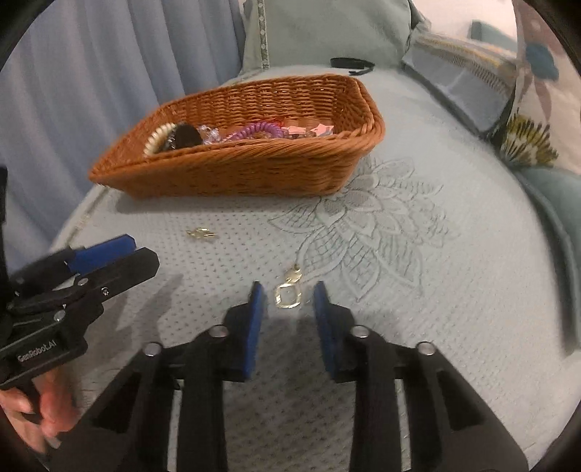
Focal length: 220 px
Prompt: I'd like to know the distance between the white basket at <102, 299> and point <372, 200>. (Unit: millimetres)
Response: not found

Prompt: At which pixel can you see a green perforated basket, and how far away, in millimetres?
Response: not visible

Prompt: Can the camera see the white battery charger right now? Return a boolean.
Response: false

Prompt: Find the brown wicker basket. Give the pixel, then the depth in millimetres.
Response: <254, 170>, 146 mm

